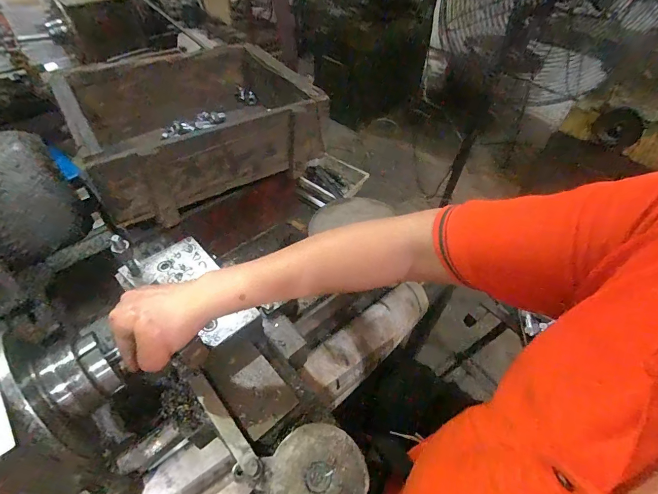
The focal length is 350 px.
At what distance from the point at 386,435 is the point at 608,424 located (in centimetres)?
42.0

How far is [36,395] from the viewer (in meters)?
0.318

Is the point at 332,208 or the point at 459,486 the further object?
the point at 332,208

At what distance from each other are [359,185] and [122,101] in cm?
54.6

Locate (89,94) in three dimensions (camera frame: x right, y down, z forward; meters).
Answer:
(-0.452, -0.289, 0.662)

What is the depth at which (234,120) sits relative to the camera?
820mm

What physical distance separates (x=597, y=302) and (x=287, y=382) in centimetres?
33.7

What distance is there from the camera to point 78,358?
34.2cm

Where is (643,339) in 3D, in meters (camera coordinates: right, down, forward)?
(0.162, 0.048, 0.180)

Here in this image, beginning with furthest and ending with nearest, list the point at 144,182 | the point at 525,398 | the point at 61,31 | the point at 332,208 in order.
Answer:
the point at 61,31 → the point at 332,208 → the point at 144,182 → the point at 525,398

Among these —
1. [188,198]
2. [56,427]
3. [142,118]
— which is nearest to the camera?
[56,427]

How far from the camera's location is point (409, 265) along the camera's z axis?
0.336 meters

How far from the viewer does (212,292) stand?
333 millimetres

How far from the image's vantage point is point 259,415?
403 millimetres

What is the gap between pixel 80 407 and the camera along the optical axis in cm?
34.0

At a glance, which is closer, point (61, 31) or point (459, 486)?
point (459, 486)

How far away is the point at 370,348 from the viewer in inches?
24.77

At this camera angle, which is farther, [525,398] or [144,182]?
[144,182]

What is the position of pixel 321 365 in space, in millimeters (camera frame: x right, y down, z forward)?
(-13, 196, 579)

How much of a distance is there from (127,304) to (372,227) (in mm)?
246

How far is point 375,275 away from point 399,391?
1.175ft

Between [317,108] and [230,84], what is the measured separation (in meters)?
0.285

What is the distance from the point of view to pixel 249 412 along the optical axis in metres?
0.404
